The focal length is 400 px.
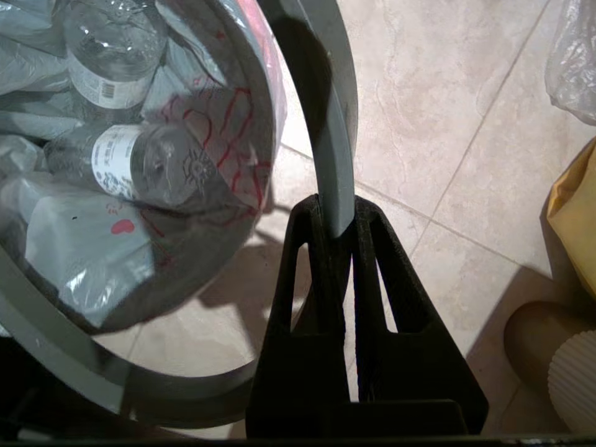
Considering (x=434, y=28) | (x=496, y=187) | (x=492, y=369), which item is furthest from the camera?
(x=492, y=369)

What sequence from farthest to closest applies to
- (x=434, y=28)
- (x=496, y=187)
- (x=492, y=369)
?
(x=492, y=369), (x=496, y=187), (x=434, y=28)

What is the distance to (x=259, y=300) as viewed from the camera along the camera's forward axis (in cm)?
56.1

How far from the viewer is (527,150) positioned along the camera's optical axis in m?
0.562

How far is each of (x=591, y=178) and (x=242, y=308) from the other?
51.4 centimetres

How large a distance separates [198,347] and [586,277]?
55.6 cm

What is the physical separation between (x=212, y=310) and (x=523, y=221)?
47.9 cm

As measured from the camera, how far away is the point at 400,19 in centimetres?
48.9

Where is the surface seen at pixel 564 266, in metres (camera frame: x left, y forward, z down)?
(-0.427, 0.623, 0.069)

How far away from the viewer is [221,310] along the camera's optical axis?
55.5cm

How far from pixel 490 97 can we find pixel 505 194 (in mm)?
142

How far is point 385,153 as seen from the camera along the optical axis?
533mm

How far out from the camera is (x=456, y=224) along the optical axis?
576mm

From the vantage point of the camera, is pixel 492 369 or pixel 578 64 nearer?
pixel 578 64

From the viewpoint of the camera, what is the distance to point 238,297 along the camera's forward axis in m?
0.555

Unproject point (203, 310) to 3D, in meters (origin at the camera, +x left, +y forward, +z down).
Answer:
(0.131, 0.551, 0.120)

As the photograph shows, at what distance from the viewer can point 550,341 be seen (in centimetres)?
55.3

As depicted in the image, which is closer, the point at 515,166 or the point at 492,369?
the point at 515,166

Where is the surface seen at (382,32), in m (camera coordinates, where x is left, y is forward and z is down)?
(-0.105, 0.491, -0.238)

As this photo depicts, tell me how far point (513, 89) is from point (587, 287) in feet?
1.000

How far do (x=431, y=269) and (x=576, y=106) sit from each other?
0.303 metres

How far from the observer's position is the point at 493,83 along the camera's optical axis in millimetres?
529
